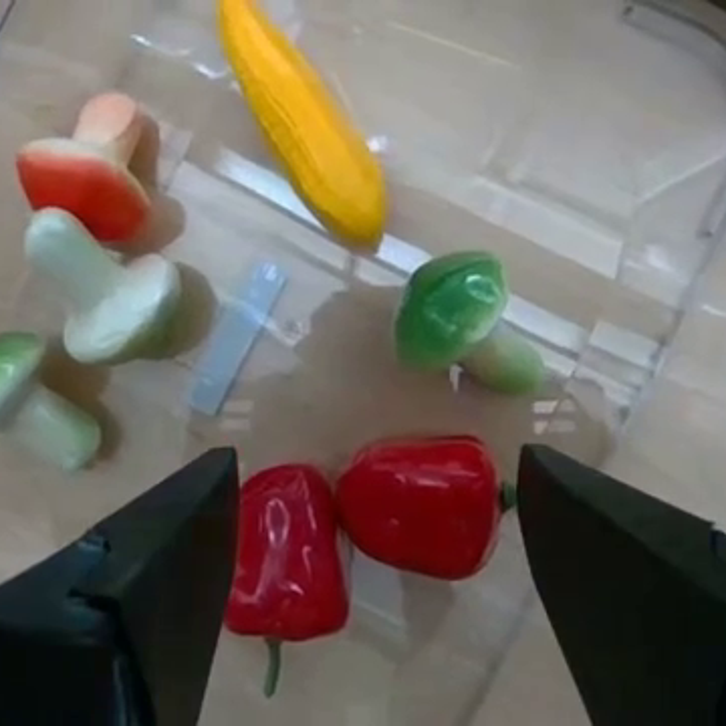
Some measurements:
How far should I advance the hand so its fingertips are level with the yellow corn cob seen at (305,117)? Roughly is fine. 0.06 m
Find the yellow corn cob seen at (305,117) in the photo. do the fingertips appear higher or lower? Lower
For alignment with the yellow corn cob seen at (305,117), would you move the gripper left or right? Left
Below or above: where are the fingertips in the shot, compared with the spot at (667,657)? Above
